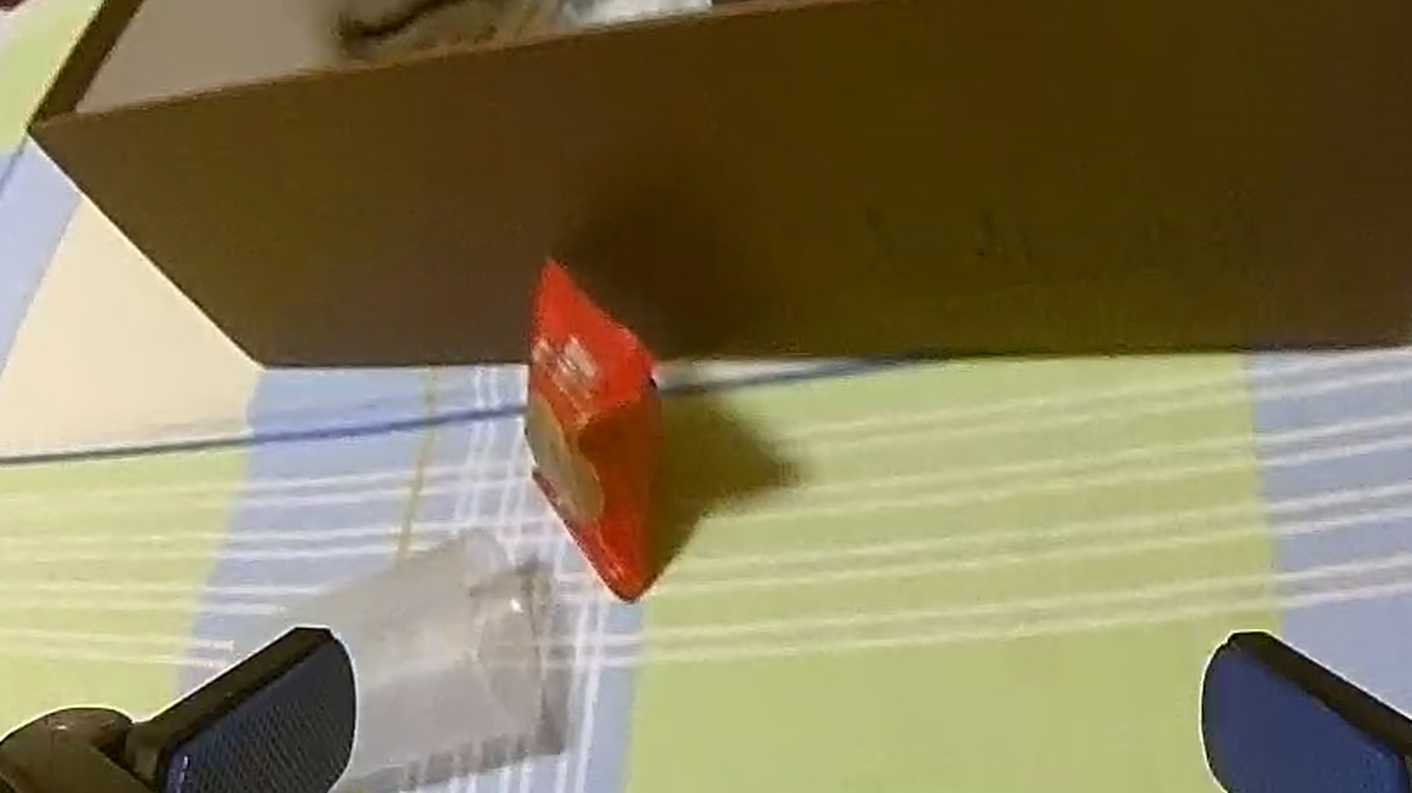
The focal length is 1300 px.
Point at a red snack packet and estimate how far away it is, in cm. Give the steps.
Location: (593, 378)
Opposite edges: (527, 431), (658, 431)
Apparent size = 658 - 527 = 131 px
Actual size ≈ 3.1 cm
Distance from the camera = focal length · actual size / apparent size = 1300 · 3.1 / 131 = 30.8 cm
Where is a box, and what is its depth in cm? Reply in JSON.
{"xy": [1115, 159], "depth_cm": 24.9}
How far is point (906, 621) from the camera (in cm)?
28.6
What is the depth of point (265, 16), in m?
0.395
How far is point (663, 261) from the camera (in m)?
0.307
